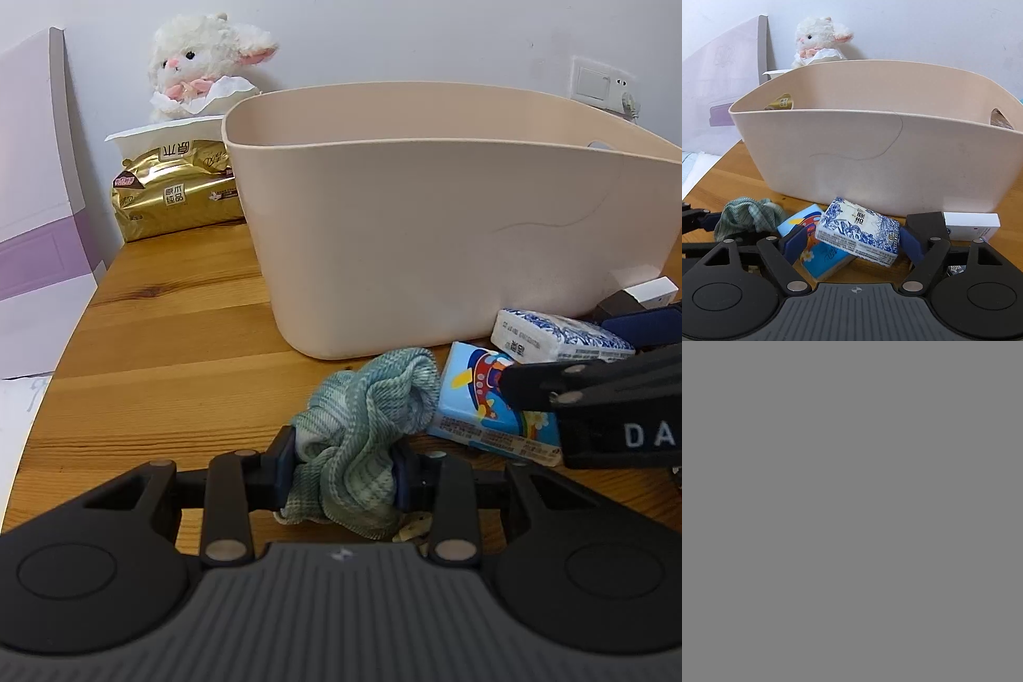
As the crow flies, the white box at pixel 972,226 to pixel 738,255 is 17.1 cm.
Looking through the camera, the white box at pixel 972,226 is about 14.3 cm away.
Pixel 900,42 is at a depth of 42.9 cm.
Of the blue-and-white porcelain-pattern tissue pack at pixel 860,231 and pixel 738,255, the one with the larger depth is the blue-and-white porcelain-pattern tissue pack at pixel 860,231.
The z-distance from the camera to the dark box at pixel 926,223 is 14.8 cm.
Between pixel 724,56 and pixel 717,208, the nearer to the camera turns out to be pixel 717,208.
